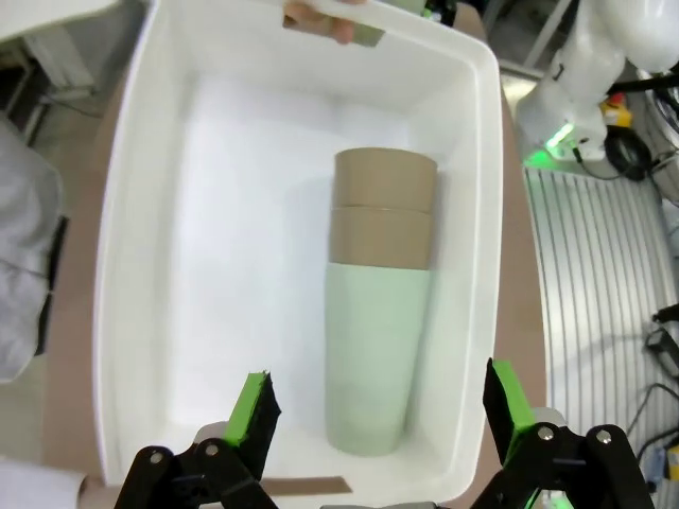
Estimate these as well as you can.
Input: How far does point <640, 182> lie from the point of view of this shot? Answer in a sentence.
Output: Looking through the camera, point <640, 182> is about 70.2 centimeters away.
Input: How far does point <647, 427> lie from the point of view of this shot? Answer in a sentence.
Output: Looking through the camera, point <647, 427> is about 50.4 centimeters away.
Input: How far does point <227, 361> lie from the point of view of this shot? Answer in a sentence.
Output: Looking through the camera, point <227, 361> is about 29.5 centimeters away.
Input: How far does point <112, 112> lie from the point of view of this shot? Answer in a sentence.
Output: Looking through the camera, point <112, 112> is about 48.5 centimeters away.
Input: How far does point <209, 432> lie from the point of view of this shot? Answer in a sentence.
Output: Looking through the camera, point <209, 432> is about 10.2 centimeters away.
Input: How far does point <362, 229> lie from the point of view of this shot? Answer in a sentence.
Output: Looking through the camera, point <362, 229> is about 26.1 centimeters away.
